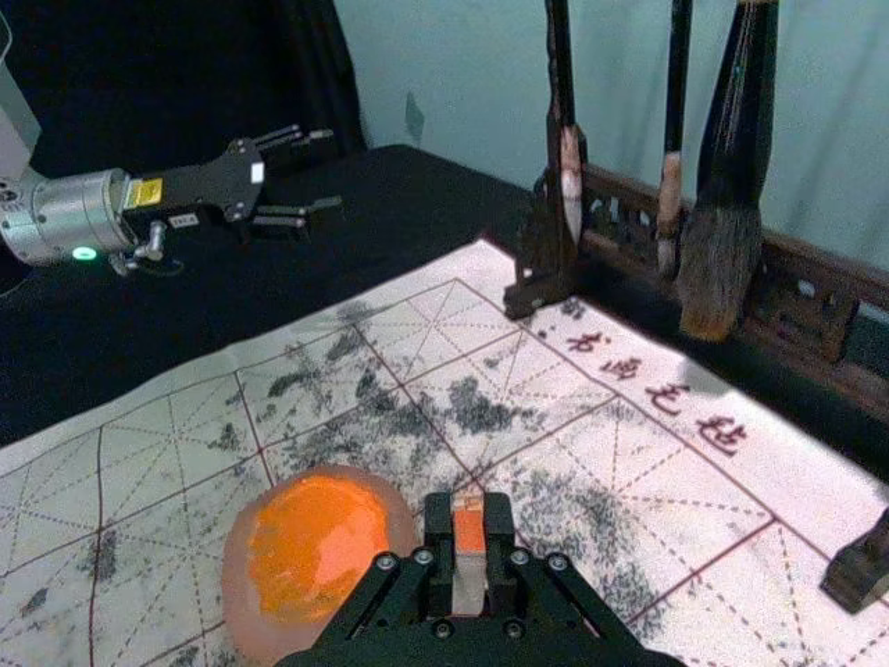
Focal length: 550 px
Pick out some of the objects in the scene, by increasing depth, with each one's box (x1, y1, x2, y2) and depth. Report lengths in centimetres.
calligraphy brush: [676, 0, 778, 342], 22.6 cm
dark wooden brush rack: [581, 165, 889, 424], 23.4 cm
white calligraphy felt mat: [0, 242, 889, 667], 24.3 cm
orange paint dish: [222, 466, 418, 666], 25.7 cm
calligraphy brush: [657, 0, 693, 279], 26.3 cm
calligraphy brush: [546, 0, 586, 261], 32.5 cm

